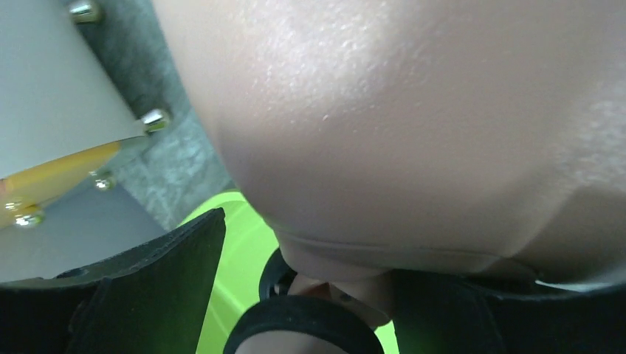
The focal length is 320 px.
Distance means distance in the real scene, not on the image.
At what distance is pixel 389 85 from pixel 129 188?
46.6 centimetres

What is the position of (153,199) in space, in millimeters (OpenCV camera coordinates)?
(-214, 28, 428)

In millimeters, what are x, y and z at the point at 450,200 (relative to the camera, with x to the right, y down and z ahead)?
(26, 4, 60)

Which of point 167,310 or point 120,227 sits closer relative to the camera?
point 167,310

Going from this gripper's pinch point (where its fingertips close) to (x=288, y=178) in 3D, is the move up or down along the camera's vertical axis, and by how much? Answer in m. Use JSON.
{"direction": "up", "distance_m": 0.017}

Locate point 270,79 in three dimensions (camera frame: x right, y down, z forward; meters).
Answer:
(-0.008, -0.019, 0.060)

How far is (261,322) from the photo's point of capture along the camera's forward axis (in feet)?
0.268

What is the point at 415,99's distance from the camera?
0.179ft

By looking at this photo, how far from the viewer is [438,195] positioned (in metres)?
0.060

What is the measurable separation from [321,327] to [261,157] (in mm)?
44

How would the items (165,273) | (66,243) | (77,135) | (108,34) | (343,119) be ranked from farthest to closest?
(66,243), (108,34), (77,135), (165,273), (343,119)

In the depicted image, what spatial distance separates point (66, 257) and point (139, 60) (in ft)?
0.830

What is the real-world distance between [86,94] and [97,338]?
26.7 centimetres

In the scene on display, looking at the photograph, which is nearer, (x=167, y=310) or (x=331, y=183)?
(x=331, y=183)

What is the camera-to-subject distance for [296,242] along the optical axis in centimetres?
8.2

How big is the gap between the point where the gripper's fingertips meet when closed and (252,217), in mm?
232

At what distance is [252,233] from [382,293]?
0.304m

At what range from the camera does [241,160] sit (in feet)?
0.239

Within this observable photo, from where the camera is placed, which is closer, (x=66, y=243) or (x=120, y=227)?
(x=66, y=243)

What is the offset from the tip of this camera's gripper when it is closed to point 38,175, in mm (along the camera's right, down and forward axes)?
(-180, -20, 65)

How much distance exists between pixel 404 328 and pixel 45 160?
9.66 inches

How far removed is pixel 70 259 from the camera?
384 mm

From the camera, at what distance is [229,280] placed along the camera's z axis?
433 millimetres

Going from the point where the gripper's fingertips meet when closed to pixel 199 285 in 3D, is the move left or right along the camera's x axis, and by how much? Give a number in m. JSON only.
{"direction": "left", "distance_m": 0.035}

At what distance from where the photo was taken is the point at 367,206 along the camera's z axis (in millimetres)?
66

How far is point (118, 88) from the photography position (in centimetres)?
36.7

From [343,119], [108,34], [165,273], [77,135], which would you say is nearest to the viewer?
[343,119]
